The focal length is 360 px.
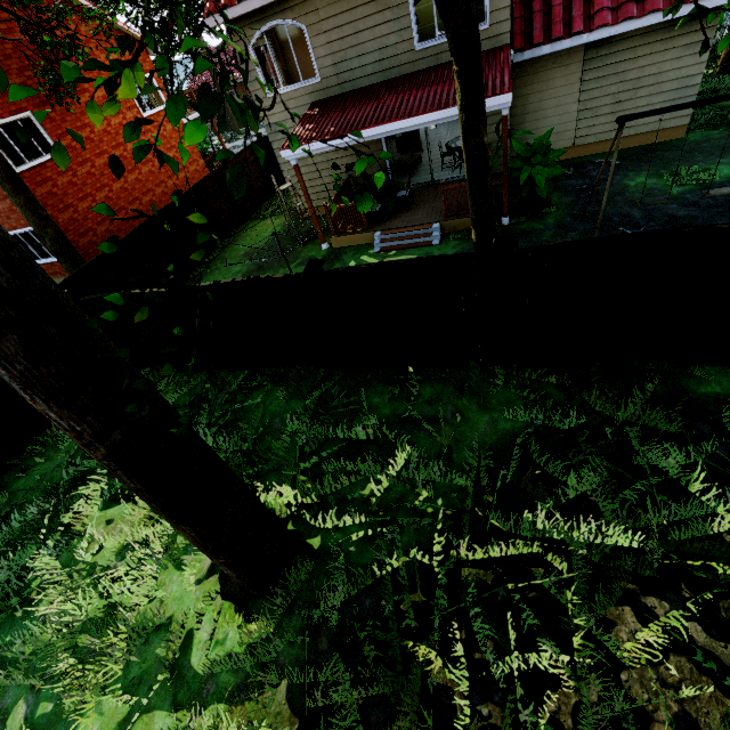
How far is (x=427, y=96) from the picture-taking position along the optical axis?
30.4 feet

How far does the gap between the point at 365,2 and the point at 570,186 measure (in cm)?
767

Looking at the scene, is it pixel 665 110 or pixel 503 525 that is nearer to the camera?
pixel 503 525

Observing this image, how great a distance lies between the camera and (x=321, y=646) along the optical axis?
4449mm

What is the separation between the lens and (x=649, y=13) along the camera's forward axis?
9.34m

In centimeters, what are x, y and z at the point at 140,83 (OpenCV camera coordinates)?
(-112, -141, 183)

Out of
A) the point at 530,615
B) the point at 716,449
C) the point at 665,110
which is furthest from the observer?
the point at 665,110

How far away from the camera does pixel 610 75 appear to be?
10.6m

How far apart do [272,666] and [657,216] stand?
11666 mm

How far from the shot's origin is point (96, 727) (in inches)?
176

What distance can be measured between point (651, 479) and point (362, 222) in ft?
34.1

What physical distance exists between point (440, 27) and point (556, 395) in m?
13.2

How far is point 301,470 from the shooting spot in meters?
6.41

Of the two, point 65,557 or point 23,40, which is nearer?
point 65,557

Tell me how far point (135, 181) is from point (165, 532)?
56.5 feet

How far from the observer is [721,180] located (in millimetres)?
9039

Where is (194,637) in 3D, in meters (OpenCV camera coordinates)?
(-2.29, 3.65, 4.90)

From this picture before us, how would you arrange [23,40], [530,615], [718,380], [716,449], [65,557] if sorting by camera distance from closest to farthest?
[530,615], [716,449], [718,380], [65,557], [23,40]

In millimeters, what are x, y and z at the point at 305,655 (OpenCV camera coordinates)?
(-727, 3523, 4430)

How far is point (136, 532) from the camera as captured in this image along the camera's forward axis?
591 centimetres

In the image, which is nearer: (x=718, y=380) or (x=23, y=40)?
(x=718, y=380)

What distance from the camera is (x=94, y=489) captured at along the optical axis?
7312 mm

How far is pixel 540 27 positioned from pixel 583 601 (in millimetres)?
13510
